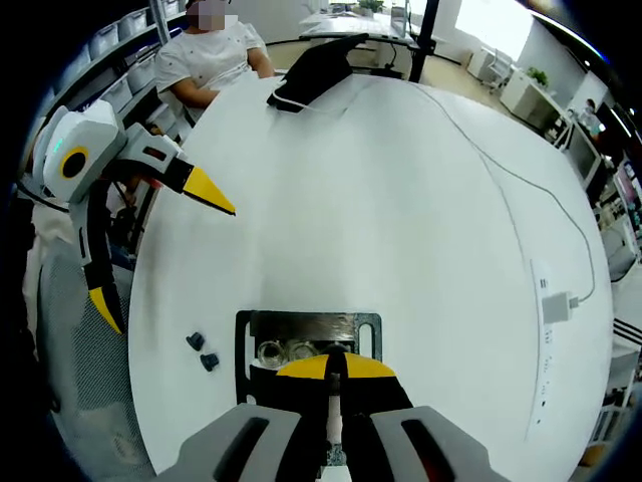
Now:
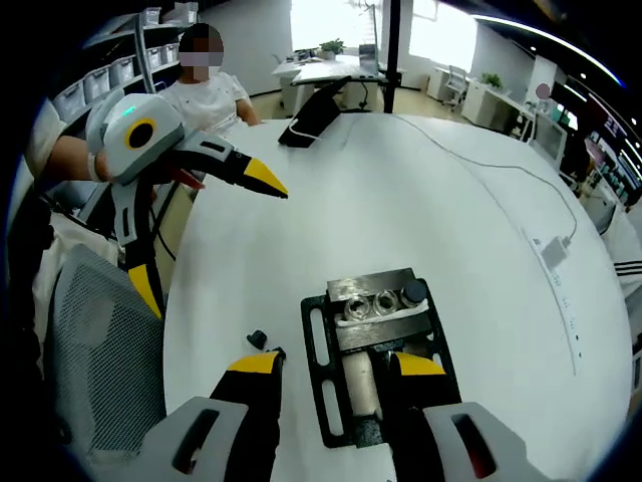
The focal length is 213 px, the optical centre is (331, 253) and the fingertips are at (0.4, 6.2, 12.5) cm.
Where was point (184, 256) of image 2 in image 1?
[150, 236]
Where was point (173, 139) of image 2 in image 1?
[112, 151]
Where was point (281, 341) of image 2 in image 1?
[217, 346]
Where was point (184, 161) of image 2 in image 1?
[130, 169]
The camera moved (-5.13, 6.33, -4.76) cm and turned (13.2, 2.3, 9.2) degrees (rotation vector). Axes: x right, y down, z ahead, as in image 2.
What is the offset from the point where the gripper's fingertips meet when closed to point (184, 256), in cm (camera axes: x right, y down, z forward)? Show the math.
In image 1: (150, 236)
Lens distortion: too large to triangulate
Depth ≈ 25.1 cm
Right of the camera ≈ -21.1 cm
Down from the camera ≈ 0.4 cm
Offset = (right, down, depth) - fingertips = (-21.1, 0.4, 25.1) - (0.4, 6.2, 12.5) = (-21.5, -5.8, 12.6) cm
Would closing now pinch that exact spot? no
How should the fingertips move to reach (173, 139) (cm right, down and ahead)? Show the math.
In image 1: (112, 151)
Lens distortion: noticeable, but triangulation still works here
Corrected for the turn = (112, 151) rotated by (-13.2, -2.3, -9.2) degrees = (99, 238)
Parallax in y = 238 - 139 = 99 px
Pixels from centre = 238 - 253 = -15 px
Depth = (focal length * move down - pixels from centre * move ahead) / parallax = (213 * 6.33 - (-15) * (-4.76)) / 99 = (1348.29 - 71.4) / 99 = 1276.89 / 99 = 12.9 cm
Right of the camera ≈ -14.1 cm
Down from the camera ≈ -10.2 cm
Offset = (right, down, depth) - fingertips = (-14.1, -10.2, 12.9) - (0.4, 6.2, 12.5) = (-14.5, -16.4, 0.4) cm
Would closing now pinch that exact spot? no
